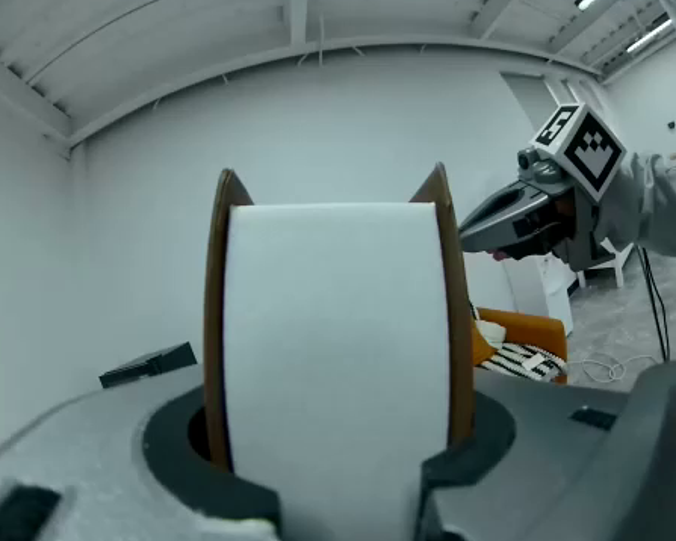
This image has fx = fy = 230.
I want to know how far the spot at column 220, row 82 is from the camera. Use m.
Roughly 1.25 meters.
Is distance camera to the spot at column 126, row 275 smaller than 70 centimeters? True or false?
False.
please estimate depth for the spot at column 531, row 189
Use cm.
Roughly 18 centimeters.
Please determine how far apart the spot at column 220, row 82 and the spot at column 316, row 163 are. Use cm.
Roughly 105 centimeters.
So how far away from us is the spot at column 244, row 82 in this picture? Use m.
Roughly 1.28 meters.
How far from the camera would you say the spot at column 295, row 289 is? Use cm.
Roughly 7 centimeters.
